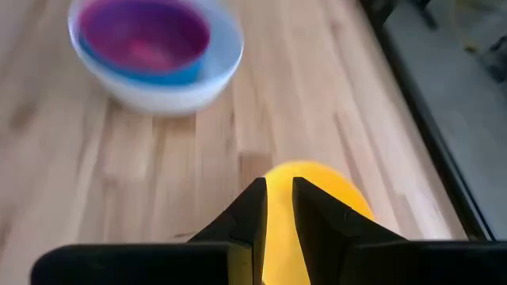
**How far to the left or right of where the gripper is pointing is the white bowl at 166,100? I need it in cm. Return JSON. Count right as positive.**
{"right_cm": -9}

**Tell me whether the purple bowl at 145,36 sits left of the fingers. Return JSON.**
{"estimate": true}

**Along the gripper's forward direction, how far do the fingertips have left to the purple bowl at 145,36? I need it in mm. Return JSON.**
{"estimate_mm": 225}

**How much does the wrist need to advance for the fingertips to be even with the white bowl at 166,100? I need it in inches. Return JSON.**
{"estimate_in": 5}

